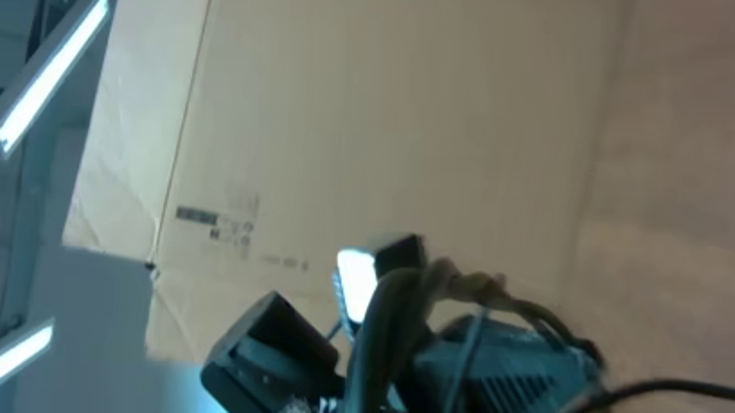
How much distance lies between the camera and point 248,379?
33.8cm

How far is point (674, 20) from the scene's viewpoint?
81.5 centimetres

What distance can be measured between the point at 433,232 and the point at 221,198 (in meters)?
0.349

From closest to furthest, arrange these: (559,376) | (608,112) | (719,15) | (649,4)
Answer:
(559,376) < (719,15) < (649,4) < (608,112)

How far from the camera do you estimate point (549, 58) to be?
959 mm

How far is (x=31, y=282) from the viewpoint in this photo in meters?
2.980

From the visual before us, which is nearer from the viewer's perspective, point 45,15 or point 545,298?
point 545,298

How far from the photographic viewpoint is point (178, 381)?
9.843 feet

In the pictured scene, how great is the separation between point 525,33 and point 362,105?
290 millimetres

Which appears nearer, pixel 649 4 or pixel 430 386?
pixel 430 386

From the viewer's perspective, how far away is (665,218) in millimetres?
737

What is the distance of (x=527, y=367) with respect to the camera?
0.260 m

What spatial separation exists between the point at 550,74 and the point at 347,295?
0.777m

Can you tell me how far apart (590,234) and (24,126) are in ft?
7.812

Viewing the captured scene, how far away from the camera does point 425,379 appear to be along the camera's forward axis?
27.7 centimetres

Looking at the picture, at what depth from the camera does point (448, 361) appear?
0.275m

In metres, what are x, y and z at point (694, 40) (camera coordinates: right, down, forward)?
(0.424, -0.215, 0.760)

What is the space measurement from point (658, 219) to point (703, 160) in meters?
0.099

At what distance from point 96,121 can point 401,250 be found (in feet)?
2.562

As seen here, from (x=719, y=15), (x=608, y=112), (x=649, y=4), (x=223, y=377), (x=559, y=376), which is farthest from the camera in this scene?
(x=608, y=112)

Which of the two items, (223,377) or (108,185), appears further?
(108,185)

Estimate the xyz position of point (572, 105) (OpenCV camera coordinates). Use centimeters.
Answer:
(33.7, -16.7, 96.7)

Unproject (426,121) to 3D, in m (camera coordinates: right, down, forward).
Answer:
(0.096, -0.138, 0.954)
